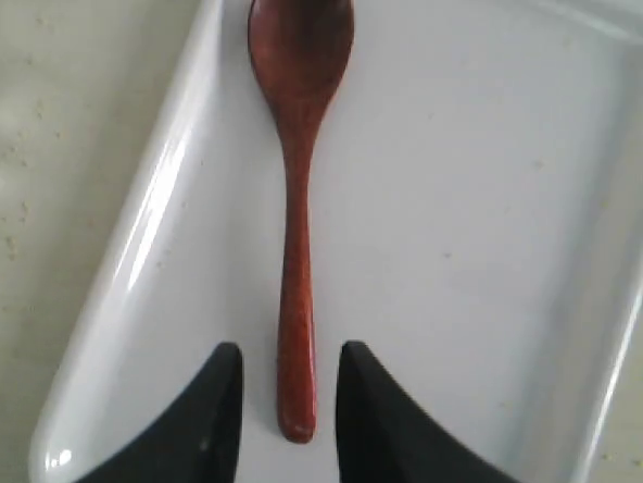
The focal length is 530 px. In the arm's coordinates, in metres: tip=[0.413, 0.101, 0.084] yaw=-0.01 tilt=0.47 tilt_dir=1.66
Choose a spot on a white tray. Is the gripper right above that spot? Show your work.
White tray: pixel (477, 187)
Spot straight below the gripper: (298, 345)
Gap right in the picture ≈ 0.071 m
Gap up in the picture ≈ 0.065 m
Picture right, in the arm's axes = (cos(yaw), sin(yaw)) = (cos(-0.01), sin(-0.01)) = (1.000, -0.010)
Picture up, in the arm's axes = (-sin(yaw), cos(yaw)) = (0.010, 1.000)
Move = gap right * picture right + gap up * picture up = 0.071 * (1.000, -0.010) + 0.065 * (0.010, 1.000) = (0.072, 0.064) m
Goal = tip + move = (0.413, 0.101) + (0.072, 0.064) = (0.485, 0.165) m
Distance to move = sqrt(0.072^2 + 0.064^2) = 0.096 m
Lined up (within 0.02 m)? 0.096 >= 0.02, so no
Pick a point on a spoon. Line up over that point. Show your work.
Spoon: pixel (301, 38)
Spot straight below the gripper: (298, 345)
Gap right in the picture ≈ -0.001 m
Gap up in the picture ≈ 0.120 m
Picture right, in the arm's axes = (cos(yaw), sin(yaw)) = (cos(-0.01), sin(-0.01)) = (1.000, -0.010)
Picture up, in the arm's axes = (-sin(yaw), cos(yaw)) = (0.010, 1.000)
Move = gap right * picture right + gap up * picture up = -0.001 * (1.000, -0.010) + 0.120 * (0.010, 1.000) = (0.000, 0.120) m
Goal = tip + move = (0.413, 0.101) + (0.000, 0.120) = (0.413, 0.221) m
Distance to move = sqrt(0.000^2 + 0.120^2) = 0.120 m
Lined up before moving (within 0.02 m)? 0.120 >= 0.02, so no
